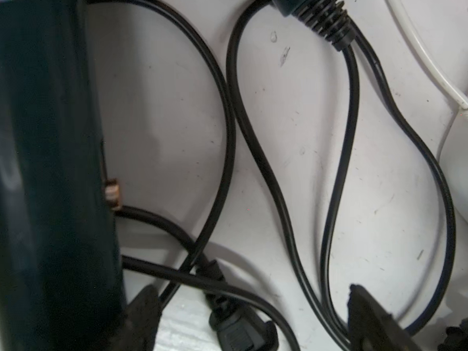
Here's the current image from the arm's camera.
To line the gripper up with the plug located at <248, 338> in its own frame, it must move 36 millimetres down.
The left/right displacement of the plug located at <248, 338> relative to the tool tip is 1 millimetre to the left.
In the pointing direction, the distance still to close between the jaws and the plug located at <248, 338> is 8 millimetres.
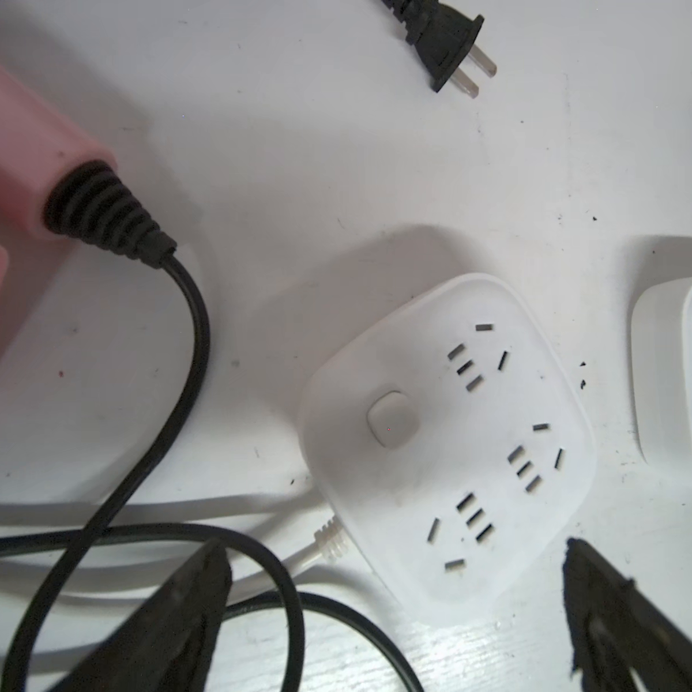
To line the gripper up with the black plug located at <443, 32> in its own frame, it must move 121 millimetres up.
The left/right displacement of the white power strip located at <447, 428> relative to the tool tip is 19 millimetres to the right.
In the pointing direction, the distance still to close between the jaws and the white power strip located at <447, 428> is 45 millimetres.
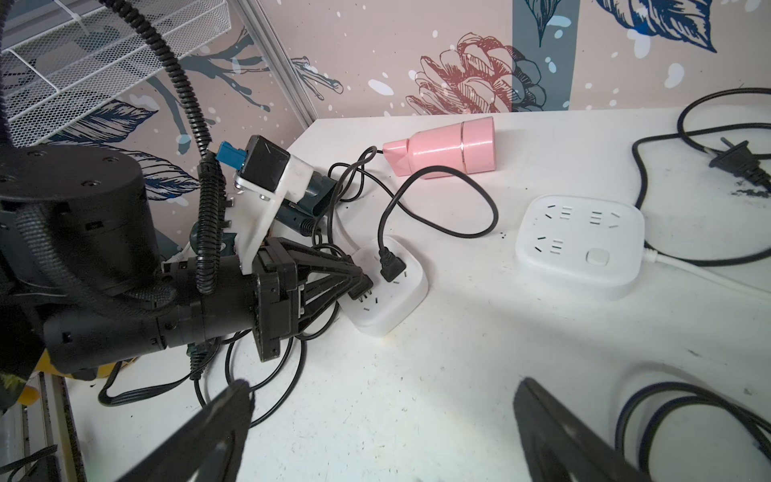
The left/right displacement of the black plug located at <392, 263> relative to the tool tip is 7 millimetres to the right.
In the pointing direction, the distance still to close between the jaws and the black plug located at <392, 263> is 195 millimetres.
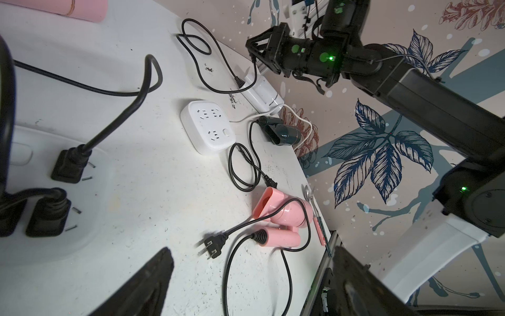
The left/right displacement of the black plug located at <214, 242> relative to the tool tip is 53 millimetres to the left.
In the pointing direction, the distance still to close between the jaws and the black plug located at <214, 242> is 114 millimetres.
